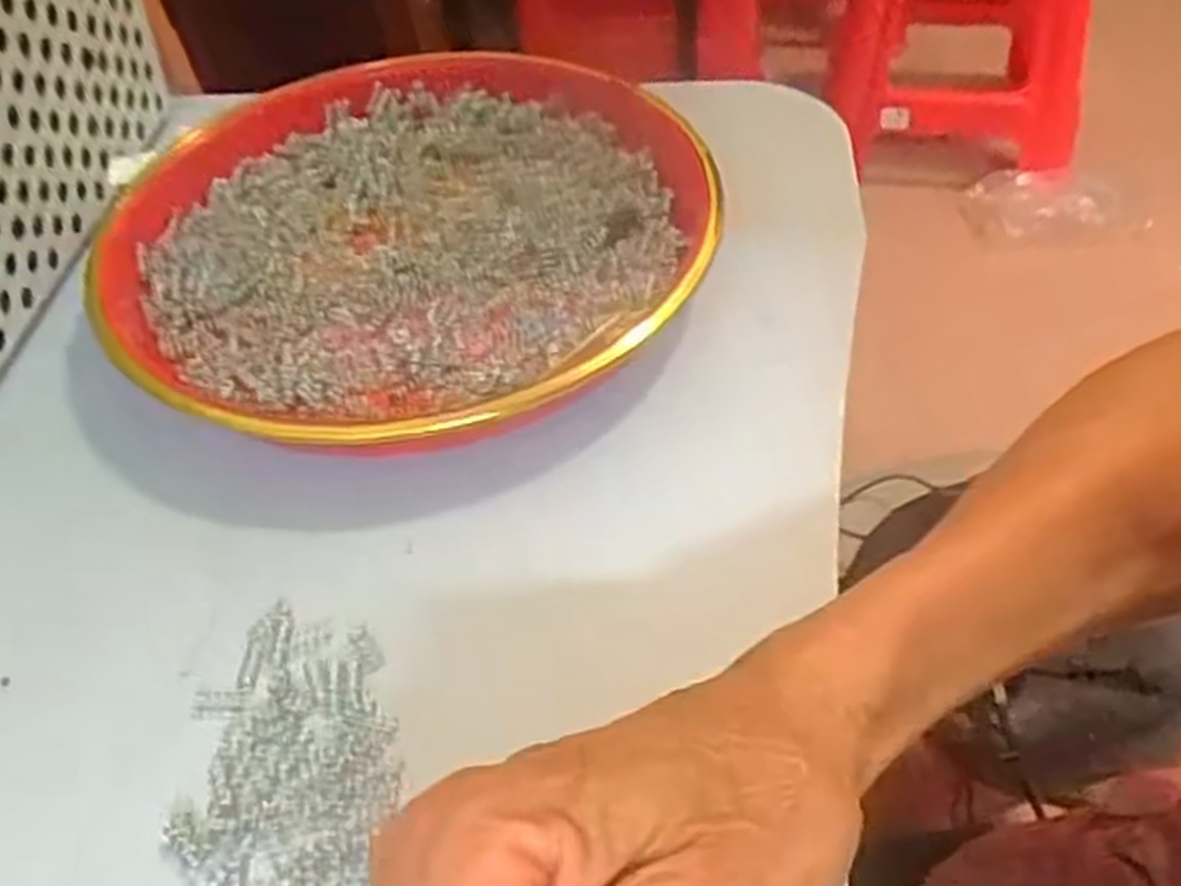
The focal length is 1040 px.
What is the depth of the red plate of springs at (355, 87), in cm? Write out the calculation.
Edges: (86, 314), (722, 187)
Actual size ≈ 24.0 cm
Size in the image = √((722 - 86)² + (314 - 187)²) = 649 px
Depth = focal length · actual size / size in the image = 1040 · 24.0 / 649 = 38.5 cm
